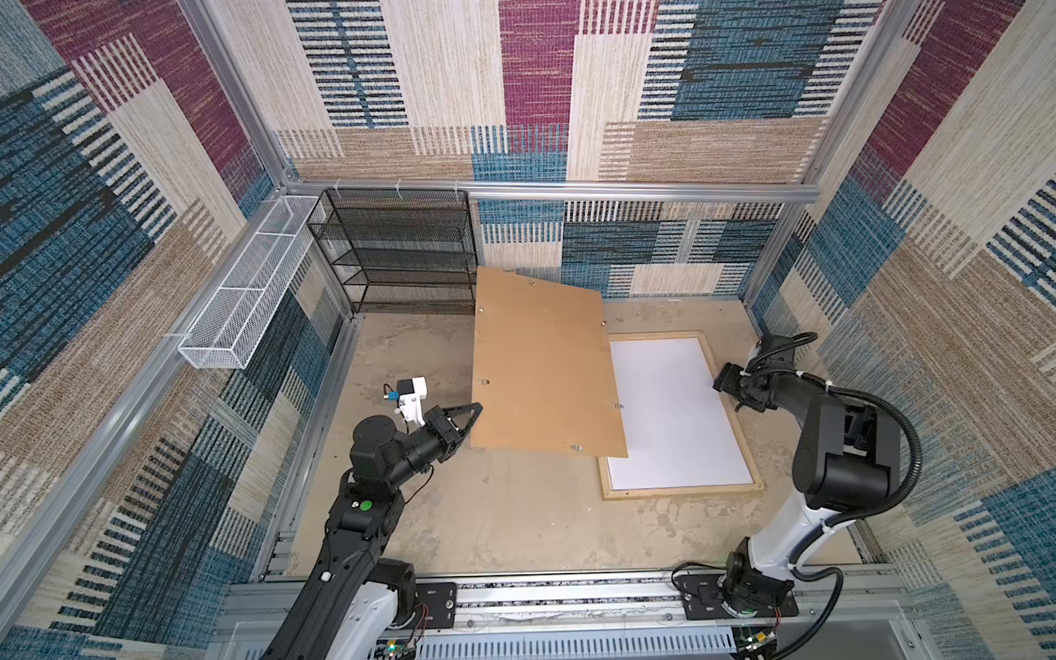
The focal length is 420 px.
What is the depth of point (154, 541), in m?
0.624
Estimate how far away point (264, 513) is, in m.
0.876
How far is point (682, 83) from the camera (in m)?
0.817
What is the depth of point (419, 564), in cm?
79.7
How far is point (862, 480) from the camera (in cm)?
49.3
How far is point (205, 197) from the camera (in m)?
0.732
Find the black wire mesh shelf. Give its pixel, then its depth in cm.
(374, 236), 108.3 cm
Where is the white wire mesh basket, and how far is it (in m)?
(227, 329), 0.720 m
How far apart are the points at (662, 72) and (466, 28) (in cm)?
37.1
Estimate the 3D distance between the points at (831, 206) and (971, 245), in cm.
33.6
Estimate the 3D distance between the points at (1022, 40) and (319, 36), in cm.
105.9
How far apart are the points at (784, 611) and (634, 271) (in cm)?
84.3
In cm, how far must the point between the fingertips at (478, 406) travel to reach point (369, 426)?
20.5
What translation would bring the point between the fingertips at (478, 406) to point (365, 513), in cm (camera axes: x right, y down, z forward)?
-12.8, 11.7, -18.0
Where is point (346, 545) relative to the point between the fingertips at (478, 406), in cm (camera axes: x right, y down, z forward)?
-13.8, 14.3, -21.4
